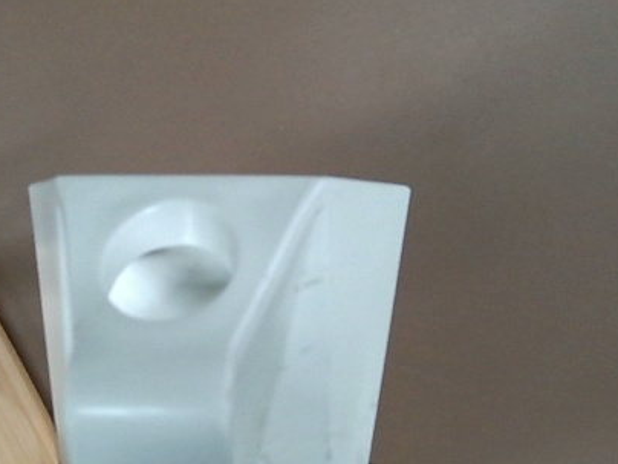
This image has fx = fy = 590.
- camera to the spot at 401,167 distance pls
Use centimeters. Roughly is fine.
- Approximately 42 centimeters
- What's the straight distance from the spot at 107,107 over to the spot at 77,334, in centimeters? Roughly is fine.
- Approximately 31 centimeters
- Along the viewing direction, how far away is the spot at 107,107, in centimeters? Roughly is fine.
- Approximately 37 centimeters
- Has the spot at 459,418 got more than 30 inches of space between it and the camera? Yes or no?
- No
